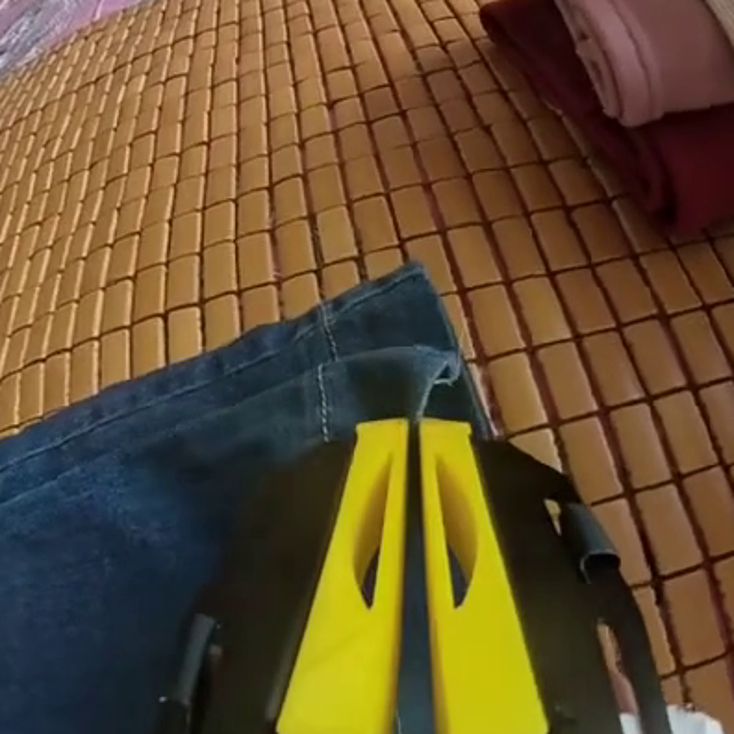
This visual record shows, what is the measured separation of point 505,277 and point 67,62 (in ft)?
1.868

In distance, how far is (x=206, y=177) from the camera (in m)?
0.324

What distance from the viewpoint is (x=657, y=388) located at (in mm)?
198

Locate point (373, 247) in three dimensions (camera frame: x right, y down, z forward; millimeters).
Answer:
(3, -61, 261)

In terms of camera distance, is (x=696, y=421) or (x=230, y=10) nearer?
(x=696, y=421)

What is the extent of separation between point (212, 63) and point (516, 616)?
0.465 metres

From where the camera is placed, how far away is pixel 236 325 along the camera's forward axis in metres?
0.259

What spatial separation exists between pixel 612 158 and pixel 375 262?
132 millimetres

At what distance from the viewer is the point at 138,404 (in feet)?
0.795

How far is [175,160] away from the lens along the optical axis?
0.338m

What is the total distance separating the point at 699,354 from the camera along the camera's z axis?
0.198 metres

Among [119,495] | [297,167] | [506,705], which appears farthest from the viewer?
[297,167]

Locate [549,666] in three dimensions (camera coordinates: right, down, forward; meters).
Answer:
(0.024, 0.040, 0.059)

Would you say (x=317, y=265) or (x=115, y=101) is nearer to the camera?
(x=317, y=265)

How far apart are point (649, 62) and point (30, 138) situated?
520 mm

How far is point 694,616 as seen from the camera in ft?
0.509

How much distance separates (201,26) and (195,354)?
0.372m

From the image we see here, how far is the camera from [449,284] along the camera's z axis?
241 mm

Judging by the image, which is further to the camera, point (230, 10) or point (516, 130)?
point (230, 10)

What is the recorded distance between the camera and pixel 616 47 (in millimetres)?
171

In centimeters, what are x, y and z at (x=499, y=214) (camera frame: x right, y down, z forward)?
(6.6, -7.9, 25.3)

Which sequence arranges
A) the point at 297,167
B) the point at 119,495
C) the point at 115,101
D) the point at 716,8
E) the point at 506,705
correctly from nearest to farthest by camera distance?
the point at 506,705 < the point at 716,8 < the point at 119,495 < the point at 297,167 < the point at 115,101

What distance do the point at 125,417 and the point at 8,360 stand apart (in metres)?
0.132
